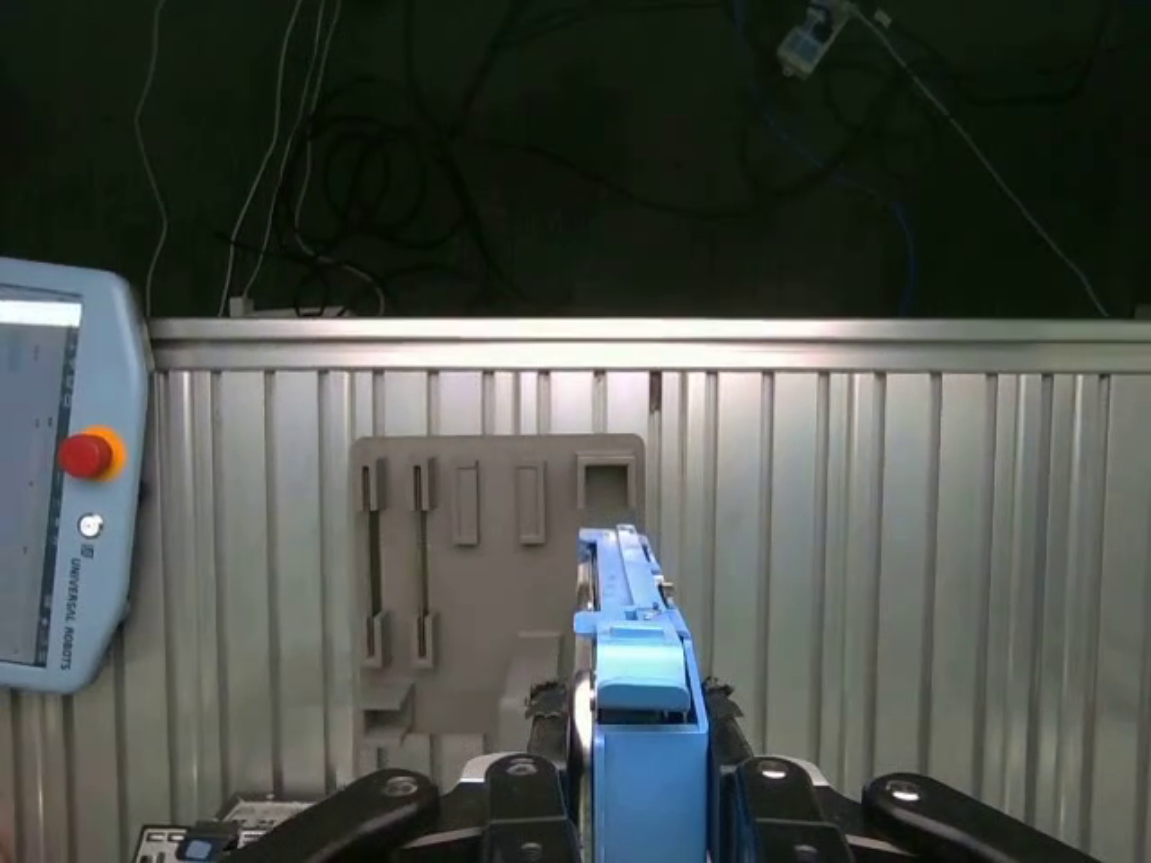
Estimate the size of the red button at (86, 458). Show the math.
True span: about 3.0 cm
Edge pixels: (86, 434), (86, 479)
Span in pixels = 479 - 434 = 45 px
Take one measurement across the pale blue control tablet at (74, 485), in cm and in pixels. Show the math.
True span: about 29.1 cm
Edge pixels: (74, 268), (74, 689)
Span in pixels = 689 - 268 = 421 px
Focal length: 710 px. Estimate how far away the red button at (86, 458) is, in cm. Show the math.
Depth = focal length * true span / span in pixels = 710 * 3.0 / 45 = 47.3 cm
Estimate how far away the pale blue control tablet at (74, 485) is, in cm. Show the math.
Depth = focal length * true span / span in pixels = 710 * 29.1 / 421 = 49.1 cm
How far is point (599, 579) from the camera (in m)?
0.212
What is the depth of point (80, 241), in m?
1.384
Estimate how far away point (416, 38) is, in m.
1.313
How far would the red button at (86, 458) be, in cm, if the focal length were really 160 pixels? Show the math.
Depth = focal length * true span / span in pixels = 160 * 3.0 / 45 = 10.7 cm
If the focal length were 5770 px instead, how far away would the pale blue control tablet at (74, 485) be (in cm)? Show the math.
Depth = focal length * true span / span in pixels = 5770 * 29.1 / 421 = 398.8 cm
